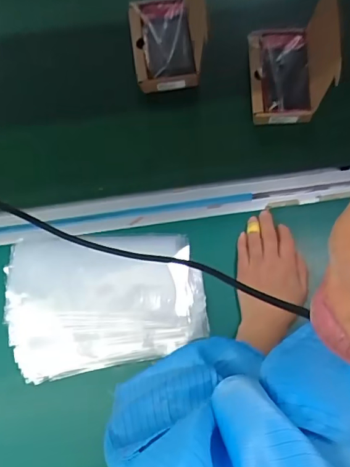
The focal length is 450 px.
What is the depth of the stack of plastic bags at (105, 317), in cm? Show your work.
Opposite edges: (4, 308), (206, 308)
Physical size ≈ 26.1 cm
Apparent size = 206 - 4 = 202 px
Depth = focal length × physical size / apparent size = 450 × 26.1 / 202 = 58.1 cm
